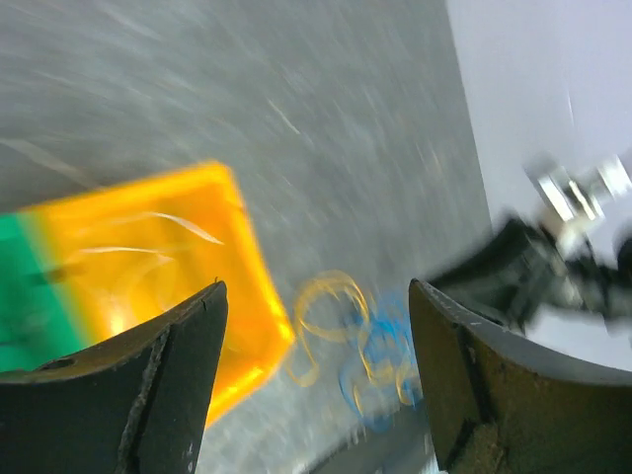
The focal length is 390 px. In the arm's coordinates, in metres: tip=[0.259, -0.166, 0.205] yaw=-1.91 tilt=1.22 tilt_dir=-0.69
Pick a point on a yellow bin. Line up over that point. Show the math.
Yellow bin: at (248, 281)
Spot straight below the gripper: (143, 305)
Gap right in the picture ≈ 0.051 m
Gap up in the picture ≈ 0.016 m
Picture right, in the arm's axes = (cos(yaw), sin(yaw)) = (cos(-1.91), sin(-1.91)) = (-0.333, -0.943)
Picture up, in the arm's axes = (-sin(yaw), cos(yaw)) = (0.943, -0.333)
Move = gap right × picture right + gap up × picture up = 0.051 × (-0.333, -0.943) + 0.016 × (0.943, -0.333) = (-0.002, -0.053) m
New position = tip + move = (0.259, -0.166) + (-0.002, -0.053) = (0.257, -0.219) m
Distance to move = √((-0.002)² + (-0.053)²) = 0.053 m
Lined up to begin with (within 0.02 m)? 0.053 ≥ 0.02, so no
